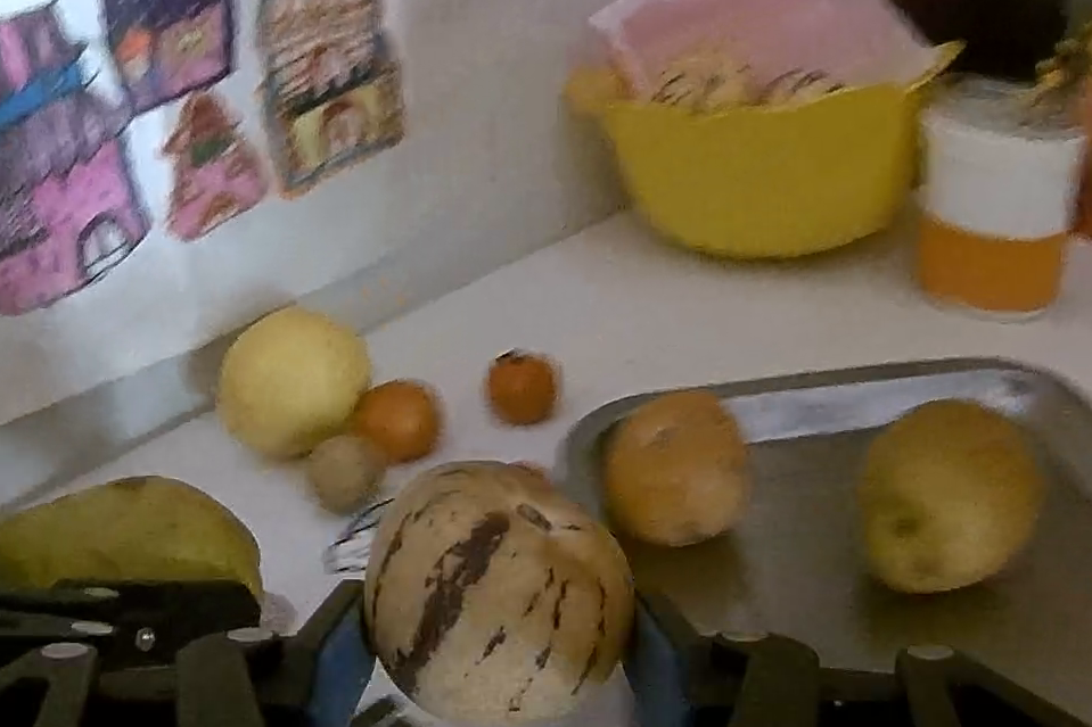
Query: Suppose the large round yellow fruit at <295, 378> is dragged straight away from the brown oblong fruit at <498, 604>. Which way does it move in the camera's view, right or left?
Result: Left
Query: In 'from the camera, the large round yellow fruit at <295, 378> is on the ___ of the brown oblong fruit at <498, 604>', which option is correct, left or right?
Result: Left
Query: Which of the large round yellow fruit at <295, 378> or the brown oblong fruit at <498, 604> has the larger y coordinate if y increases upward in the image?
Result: The large round yellow fruit
